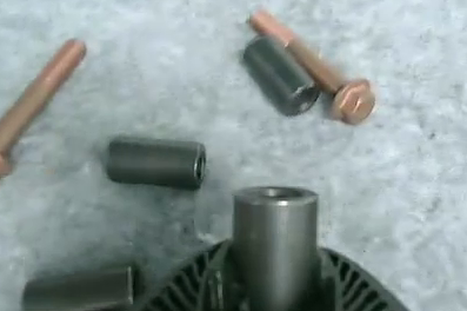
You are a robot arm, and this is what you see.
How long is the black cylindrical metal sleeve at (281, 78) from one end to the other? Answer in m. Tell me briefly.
Measured along its longest side, the black cylindrical metal sleeve at (281, 78) is about 0.038 m.

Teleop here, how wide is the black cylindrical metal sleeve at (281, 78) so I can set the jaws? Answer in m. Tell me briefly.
To fit around the black cylindrical metal sleeve at (281, 78), the fingers should spread 0.018 m.

